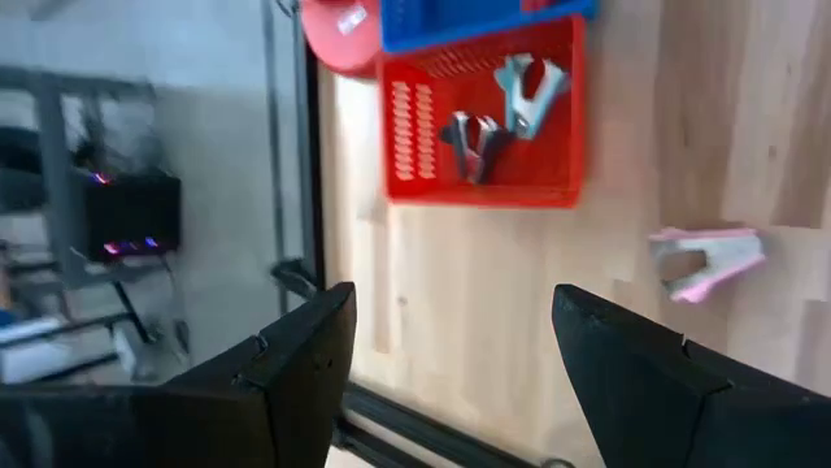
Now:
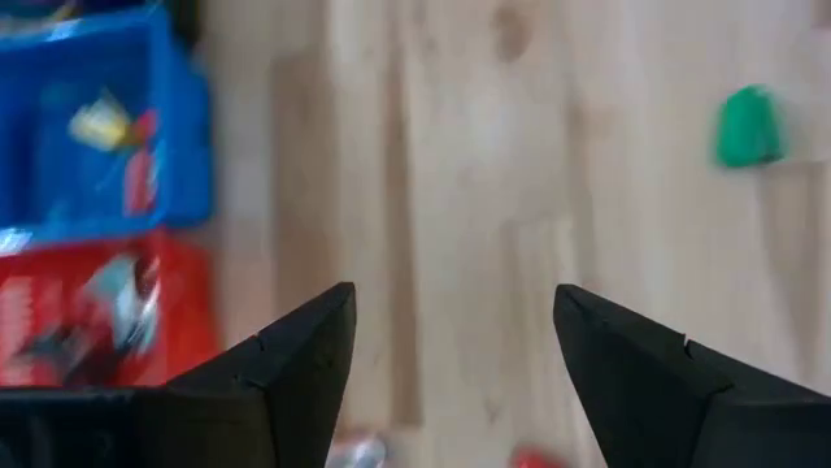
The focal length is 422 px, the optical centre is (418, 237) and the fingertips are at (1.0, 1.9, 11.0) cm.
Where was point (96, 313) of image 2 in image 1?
[492, 110]
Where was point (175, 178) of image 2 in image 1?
out of view
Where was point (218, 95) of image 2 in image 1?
out of view
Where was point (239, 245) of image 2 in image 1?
[620, 45]
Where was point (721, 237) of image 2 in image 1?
out of view
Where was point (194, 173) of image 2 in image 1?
out of view
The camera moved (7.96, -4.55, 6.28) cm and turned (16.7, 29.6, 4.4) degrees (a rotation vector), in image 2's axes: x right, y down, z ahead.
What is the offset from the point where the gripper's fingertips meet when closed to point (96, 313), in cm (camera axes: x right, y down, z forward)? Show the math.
Match in image 1: (492, 110)
Lens distortion: small
With the camera's turn undone = (492, 110) rotated by (-16.7, -29.6, -4.4) degrees = (262, 240)
Parallax in x = 262 − 96 = 166 px
Pixels from centre = 262 − 418 = -156 px
Depth = (focal length × move right − pixels from centre × move ahead) / parallax = (422 × 7.96 − (-156) × 6.28) / 166 = (3359.12 − (-979.68)) / 166 = 4338.8 / 166 = 26.1 cm
Right of the camera ≈ -20.2 cm
Down from the camera ≈ 4.8 cm
From the fingertips = (right, down, depth) − fingertips = (-20.2, 4.8, 26.1) − (1.0, 1.9, 11.0) = (-21.2, 2.9, 15.1) cm
Would the fingertips close on that exact spot? no
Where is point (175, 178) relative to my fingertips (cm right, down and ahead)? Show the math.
Match in image 1: out of view, so can't triangulate
Depth by eye ≈ 21.5 cm
Right of the camera = (x − centre x) × depth / focal length = (175 − 418) × 21.5 / 422 = -12.4 cm
Down from the camera = (y − centre y) × depth / focal length = (178 − 237) × 21.5 / 422 = -3.0 cm
From the fingertips = (right, down, depth) − fingertips = (-12.4, -3.0, 21.5) − (1.0, 1.9, 11.0) = (-13.4, -4.9, 10.5) cm
Would the fingertips close on that exact spot? no
